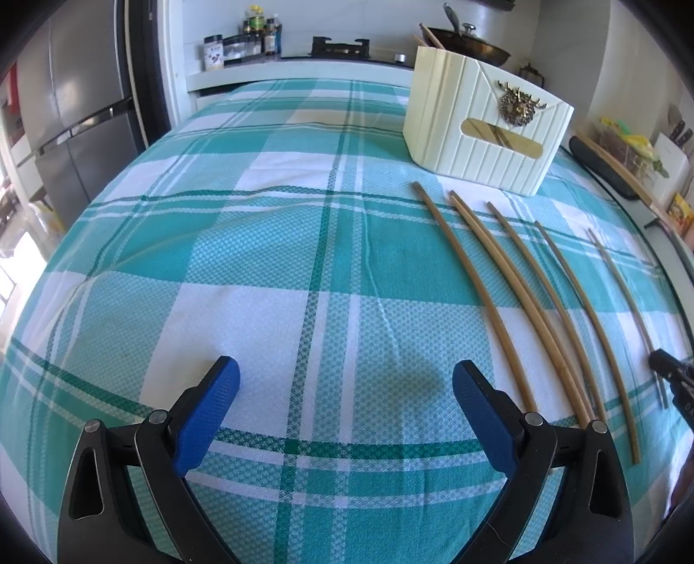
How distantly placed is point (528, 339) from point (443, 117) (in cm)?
19.4

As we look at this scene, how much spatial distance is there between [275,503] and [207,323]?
0.302 ft

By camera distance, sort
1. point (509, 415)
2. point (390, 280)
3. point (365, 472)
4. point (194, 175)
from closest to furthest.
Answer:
1. point (509, 415)
2. point (365, 472)
3. point (390, 280)
4. point (194, 175)

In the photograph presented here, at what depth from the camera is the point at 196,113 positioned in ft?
1.18

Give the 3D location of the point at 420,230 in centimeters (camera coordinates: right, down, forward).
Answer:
(5.4, -4.0, 18.1)

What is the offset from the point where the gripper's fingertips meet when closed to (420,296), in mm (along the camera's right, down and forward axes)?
(42, -29, 15)

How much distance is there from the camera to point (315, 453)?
93mm

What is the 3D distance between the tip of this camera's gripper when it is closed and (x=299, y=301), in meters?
0.04

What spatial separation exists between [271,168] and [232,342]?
6.56 inches

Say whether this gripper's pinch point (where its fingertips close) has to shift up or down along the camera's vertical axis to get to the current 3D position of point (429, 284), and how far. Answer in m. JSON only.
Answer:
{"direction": "up", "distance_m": 0.036}

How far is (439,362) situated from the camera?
122mm

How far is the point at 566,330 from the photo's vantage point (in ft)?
0.44

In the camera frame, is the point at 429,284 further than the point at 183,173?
No

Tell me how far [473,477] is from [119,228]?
0.29 m

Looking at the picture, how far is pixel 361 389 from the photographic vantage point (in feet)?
0.37

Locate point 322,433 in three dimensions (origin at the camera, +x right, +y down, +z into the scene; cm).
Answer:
(-0.9, 6.0, 9.9)

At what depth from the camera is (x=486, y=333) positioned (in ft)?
0.44

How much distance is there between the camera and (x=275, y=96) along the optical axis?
0.41 meters

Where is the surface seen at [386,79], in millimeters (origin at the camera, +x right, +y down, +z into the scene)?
(100, -502, 500)

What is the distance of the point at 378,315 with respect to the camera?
136mm

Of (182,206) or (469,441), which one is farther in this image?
(182,206)

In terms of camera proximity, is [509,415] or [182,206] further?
[182,206]

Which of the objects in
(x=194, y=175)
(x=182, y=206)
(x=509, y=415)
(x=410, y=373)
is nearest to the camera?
(x=509, y=415)

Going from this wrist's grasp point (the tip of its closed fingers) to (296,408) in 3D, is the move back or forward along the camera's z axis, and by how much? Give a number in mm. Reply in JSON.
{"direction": "back", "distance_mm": 26}

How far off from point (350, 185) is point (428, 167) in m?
0.09

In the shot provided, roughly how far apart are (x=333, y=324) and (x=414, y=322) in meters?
0.04

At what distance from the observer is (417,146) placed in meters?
0.23
